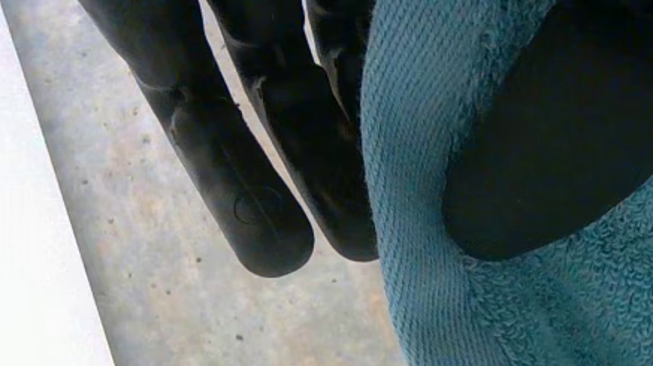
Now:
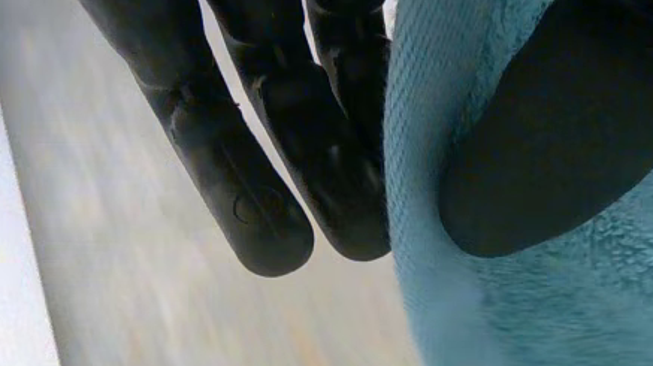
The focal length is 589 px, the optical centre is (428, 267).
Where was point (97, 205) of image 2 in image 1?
[79, 15]
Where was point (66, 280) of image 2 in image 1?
[52, 87]
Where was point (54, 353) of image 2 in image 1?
[46, 154]
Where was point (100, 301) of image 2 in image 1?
[87, 110]
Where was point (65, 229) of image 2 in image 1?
[47, 36]
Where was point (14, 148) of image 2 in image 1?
out of view
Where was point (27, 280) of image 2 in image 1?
[14, 82]
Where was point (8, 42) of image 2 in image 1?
out of view
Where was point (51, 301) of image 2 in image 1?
[39, 105]
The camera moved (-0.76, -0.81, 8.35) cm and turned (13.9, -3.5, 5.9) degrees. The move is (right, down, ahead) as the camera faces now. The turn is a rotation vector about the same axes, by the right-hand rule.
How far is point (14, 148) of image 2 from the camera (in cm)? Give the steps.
In image 1: out of view, so can't triangulate
Estimated depth ~ 69.8 cm
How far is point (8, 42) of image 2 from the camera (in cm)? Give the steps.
In image 1: out of view, so can't triangulate
Estimated depth ~ 77.7 cm
